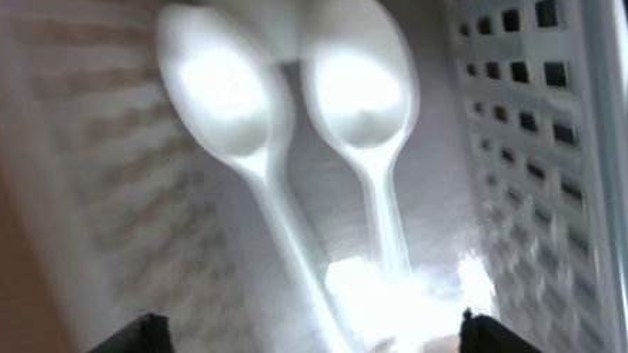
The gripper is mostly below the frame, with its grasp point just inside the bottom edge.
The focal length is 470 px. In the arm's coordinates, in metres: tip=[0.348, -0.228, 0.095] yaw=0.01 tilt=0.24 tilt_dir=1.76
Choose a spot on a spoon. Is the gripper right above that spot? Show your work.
Spoon: pixel (358, 69)
Going straight down, the gripper lands at: (319, 204)
Gap right in the image ≈ 0.015 m
Gap up in the image ≈ 0.056 m
Image right, in the arm's axes = (cos(yaw), sin(yaw)) = (cos(0.01), sin(0.01)) = (1.000, 0.010)
Image up, in the arm's axes = (-sin(yaw), cos(yaw)) = (-0.010, 1.000)
Move = gap right × image right + gap up × image up = 0.015 × (1.000, 0.010) + 0.056 × (-0.010, 1.000) = (0.014, 0.056) m
Goal = tip + move = (0.348, -0.228) + (0.014, 0.056) = (0.362, -0.172) m
Length of the move = √(0.014² + 0.056²) = 0.058 m
Lined up (within 0.02 m)? 0.058 ≥ 0.02, so no
